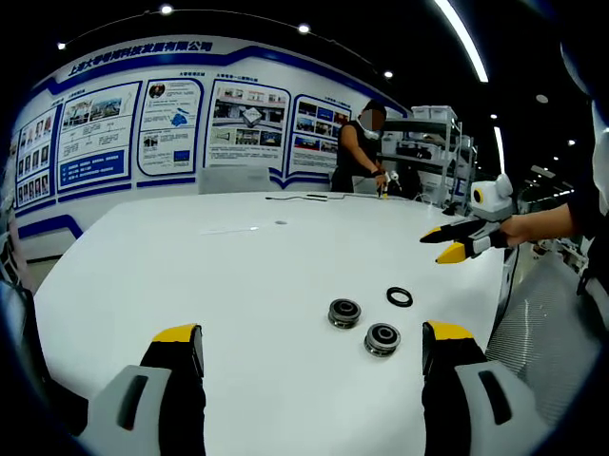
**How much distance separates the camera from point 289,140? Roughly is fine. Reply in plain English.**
Depth: 2.2 meters.

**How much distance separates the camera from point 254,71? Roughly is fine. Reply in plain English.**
Depth: 1.7 meters.

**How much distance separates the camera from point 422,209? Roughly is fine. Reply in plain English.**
Depth: 1.3 meters.

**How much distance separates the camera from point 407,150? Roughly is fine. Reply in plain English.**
Depth: 2.3 meters.

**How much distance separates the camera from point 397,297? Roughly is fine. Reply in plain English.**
Depth: 0.3 meters.

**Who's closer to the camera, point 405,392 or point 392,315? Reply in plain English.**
Pretty sure it's point 405,392.

